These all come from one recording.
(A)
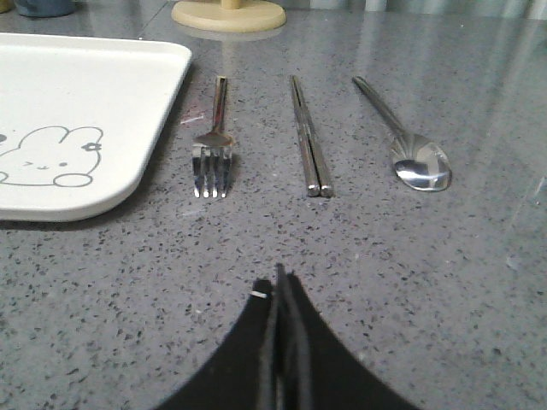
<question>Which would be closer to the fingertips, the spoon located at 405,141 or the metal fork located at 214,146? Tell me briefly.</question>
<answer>Pretty sure it's the metal fork.</answer>
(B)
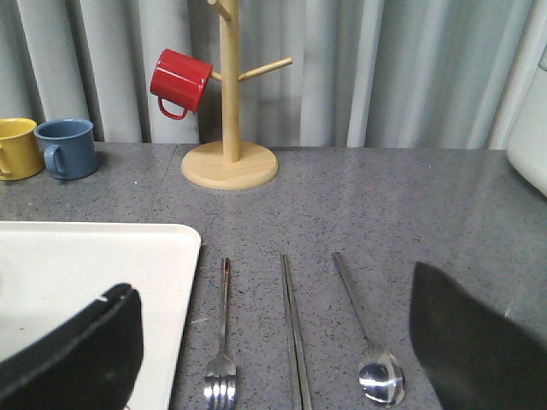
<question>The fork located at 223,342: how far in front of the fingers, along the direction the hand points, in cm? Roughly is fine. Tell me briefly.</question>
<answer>Looks like 20 cm.</answer>
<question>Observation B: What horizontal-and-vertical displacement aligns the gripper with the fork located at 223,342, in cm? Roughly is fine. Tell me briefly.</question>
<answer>Needs 5 cm left and 18 cm down to point at the fork located at 223,342.</answer>
